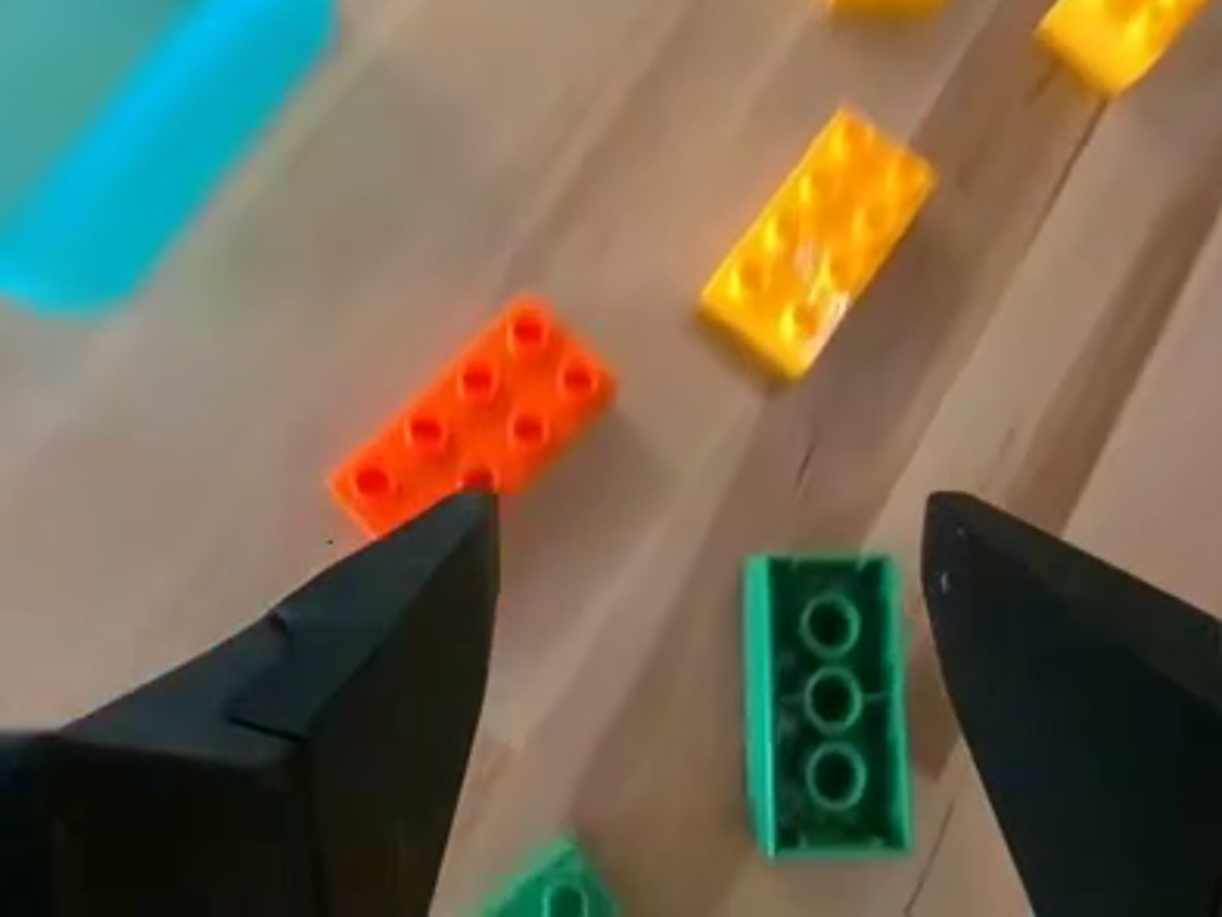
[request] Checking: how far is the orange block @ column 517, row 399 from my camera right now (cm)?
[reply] Maybe 23.1 centimetres.
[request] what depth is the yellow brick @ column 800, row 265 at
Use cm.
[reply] Depth: 24.9 centimetres.
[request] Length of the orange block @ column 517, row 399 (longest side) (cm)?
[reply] It measures roughly 6.4 centimetres.
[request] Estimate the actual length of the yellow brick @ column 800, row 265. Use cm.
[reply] It's about 6.6 centimetres long.
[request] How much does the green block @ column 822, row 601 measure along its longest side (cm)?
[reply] Looks like 6.5 centimetres.
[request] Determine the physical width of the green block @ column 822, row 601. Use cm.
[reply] Around 3.4 centimetres, I'd say.
